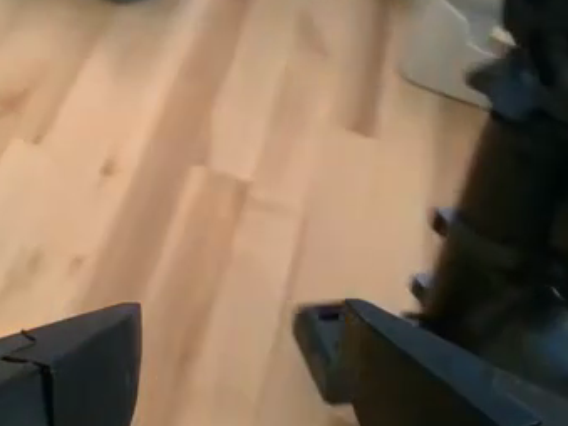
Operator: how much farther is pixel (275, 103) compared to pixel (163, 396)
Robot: 14.0 cm.
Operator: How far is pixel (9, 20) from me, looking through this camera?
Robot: About 41.2 cm.
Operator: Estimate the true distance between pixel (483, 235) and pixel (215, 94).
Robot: Somewhere around 25.6 cm.
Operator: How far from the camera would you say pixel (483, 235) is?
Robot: Pixel (483, 235) sits about 25.0 cm away.
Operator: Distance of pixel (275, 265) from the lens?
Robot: Depth: 37.7 cm.
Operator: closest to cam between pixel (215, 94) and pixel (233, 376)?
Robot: Pixel (233, 376) sits closer.
